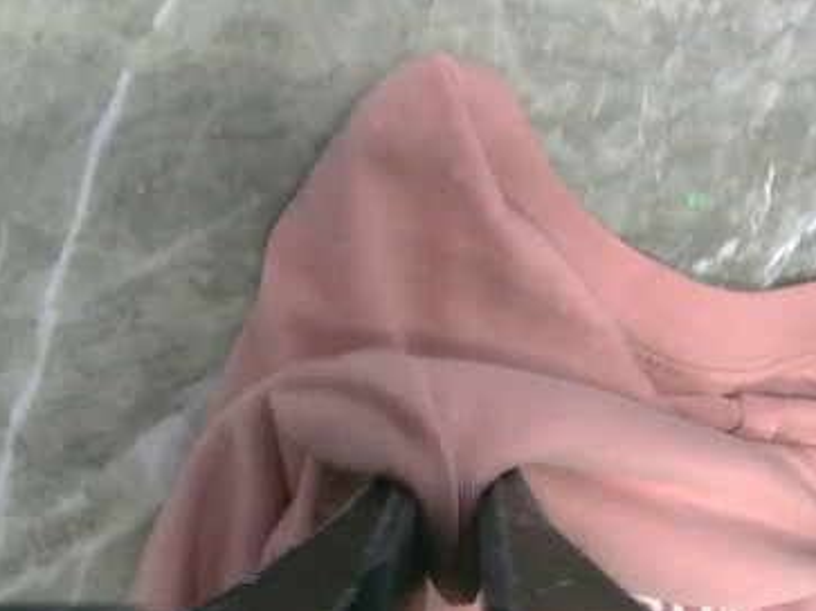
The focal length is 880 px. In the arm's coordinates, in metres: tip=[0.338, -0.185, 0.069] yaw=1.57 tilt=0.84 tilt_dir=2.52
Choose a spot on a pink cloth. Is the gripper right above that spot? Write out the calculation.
Pink cloth: at (452, 331)
Where the gripper would land: (456, 465)
Offset right in the picture: about 0.018 m
Offset up in the picture: about 0.015 m
Picture right, in the arm's axes = (cos(yaw), sin(yaw)) = (cos(1.57), sin(1.57)) = (0.001, 1.000)
Picture up, in the arm's axes = (-sin(yaw), cos(yaw)) = (-1.000, 0.001)
Move = offset right * picture right + offset up * picture up = 0.018 * (0.001, 1.000) + 0.015 * (-1.000, 0.001) = (-0.015, 0.018) m
Target = tip + move = (0.338, -0.185) + (-0.015, 0.018) = (0.323, -0.167) m
Distance to move = sqrt((-0.015)^2 + 0.018^2) = 0.023 m
Lined up (within 0.02 m)? 0.023 >= 0.02, so no
